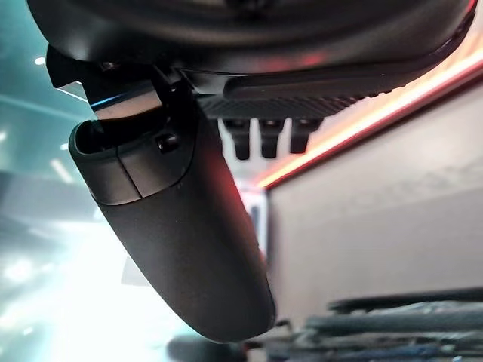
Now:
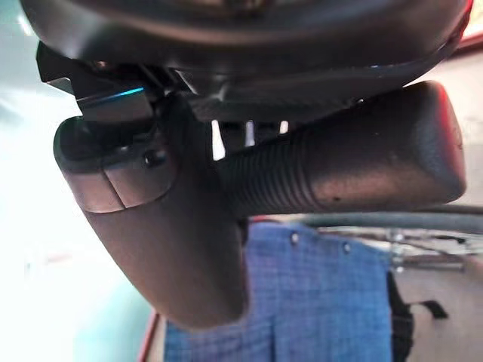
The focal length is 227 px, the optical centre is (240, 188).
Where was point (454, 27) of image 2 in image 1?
on the gripper
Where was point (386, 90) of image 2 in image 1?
on the gripper
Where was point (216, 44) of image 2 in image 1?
on the gripper
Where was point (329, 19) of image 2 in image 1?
on the gripper
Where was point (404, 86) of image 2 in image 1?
on the gripper
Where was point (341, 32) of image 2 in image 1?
on the gripper
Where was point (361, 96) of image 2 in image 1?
on the gripper
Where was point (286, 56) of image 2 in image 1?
on the gripper
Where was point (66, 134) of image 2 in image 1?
on the gripper
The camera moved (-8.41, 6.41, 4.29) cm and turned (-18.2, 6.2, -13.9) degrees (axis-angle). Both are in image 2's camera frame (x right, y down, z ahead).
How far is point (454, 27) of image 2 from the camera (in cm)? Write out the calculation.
In image 1: it moves with the camera, so can't triangulate
Estimated depth ≈ 4.6 cm
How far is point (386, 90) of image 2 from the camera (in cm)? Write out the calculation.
In image 1: it moves with the camera, so can't triangulate
Estimated depth ≈ 5.8 cm
